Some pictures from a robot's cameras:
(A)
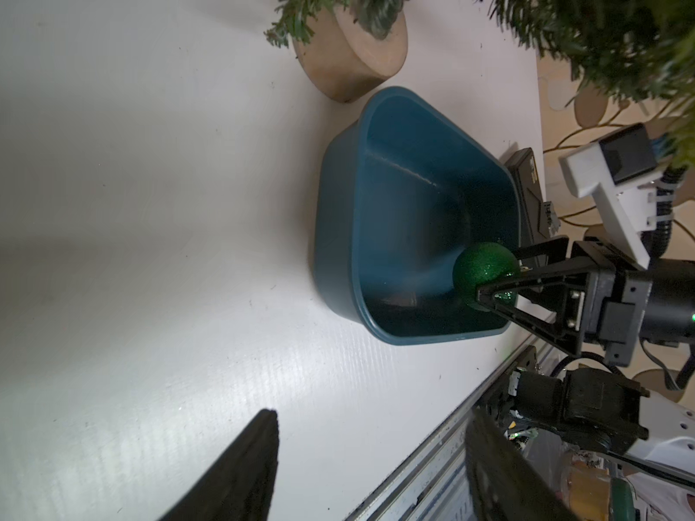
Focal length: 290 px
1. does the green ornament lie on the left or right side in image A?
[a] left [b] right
b
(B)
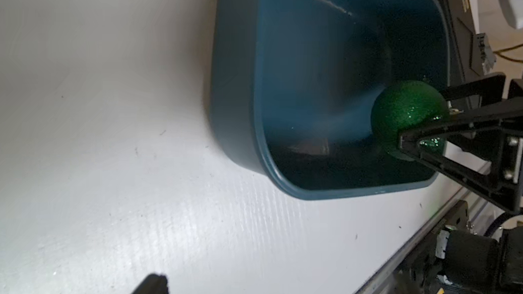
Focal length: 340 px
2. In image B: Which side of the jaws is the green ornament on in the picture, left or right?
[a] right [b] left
a
